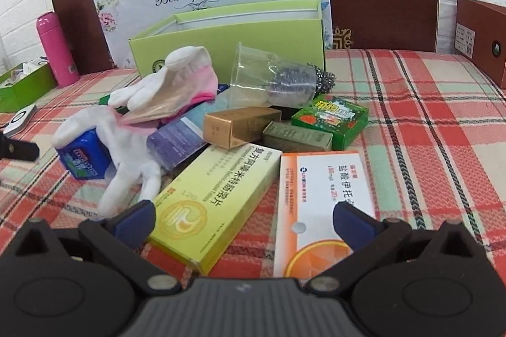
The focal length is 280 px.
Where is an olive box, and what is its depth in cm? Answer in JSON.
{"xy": [297, 136], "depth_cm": 24.1}
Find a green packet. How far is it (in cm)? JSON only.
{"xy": [332, 116], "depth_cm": 26.6}
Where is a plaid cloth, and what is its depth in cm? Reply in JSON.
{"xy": [429, 125], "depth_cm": 25.5}
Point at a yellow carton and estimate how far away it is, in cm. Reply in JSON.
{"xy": [216, 203], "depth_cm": 19.3}
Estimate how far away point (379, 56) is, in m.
0.398
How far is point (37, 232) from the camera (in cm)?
6.8
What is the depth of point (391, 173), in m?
0.214
